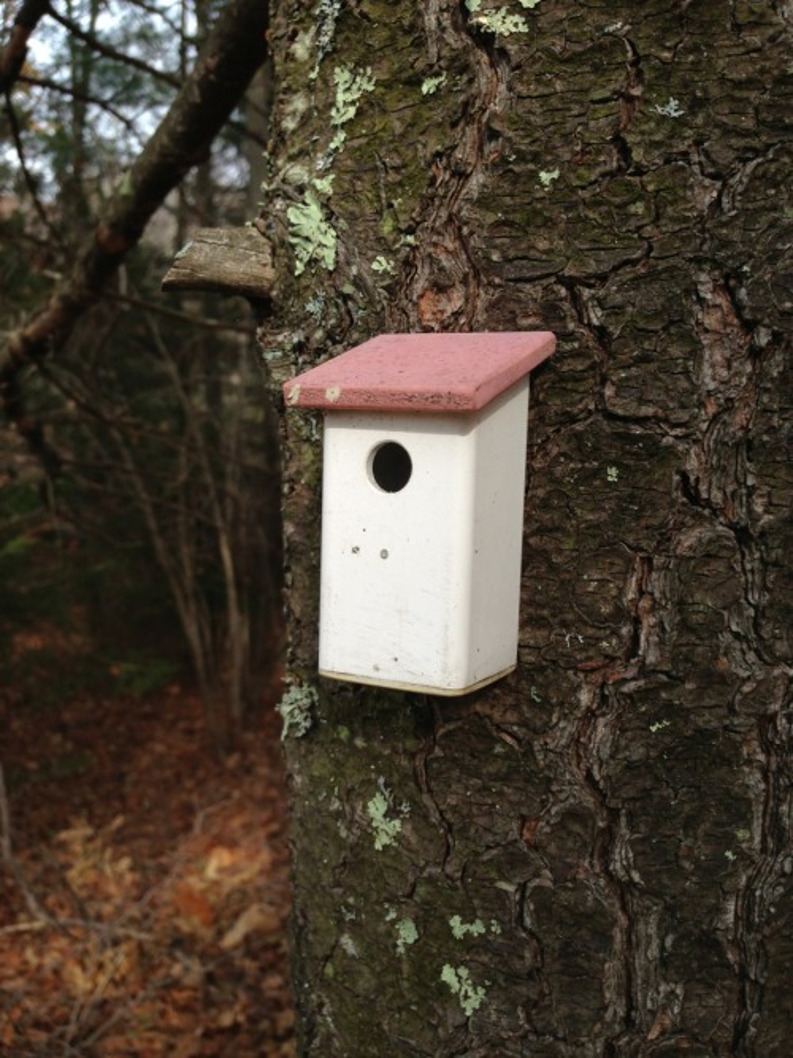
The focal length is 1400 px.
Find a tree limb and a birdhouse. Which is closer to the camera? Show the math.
Tree limb: at (224, 264), depth ≈ 103.3 cm
Birdhouse: at (424, 506), depth ≈ 90.0 cm
Depths: 90.0 < 103.3
Closer: birdhouse
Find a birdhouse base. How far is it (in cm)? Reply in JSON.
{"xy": [421, 686], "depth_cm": 90.9}
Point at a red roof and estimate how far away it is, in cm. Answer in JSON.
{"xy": [421, 373], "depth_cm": 89.0}
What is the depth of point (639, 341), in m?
0.92
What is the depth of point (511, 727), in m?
0.96
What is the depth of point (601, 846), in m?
0.94
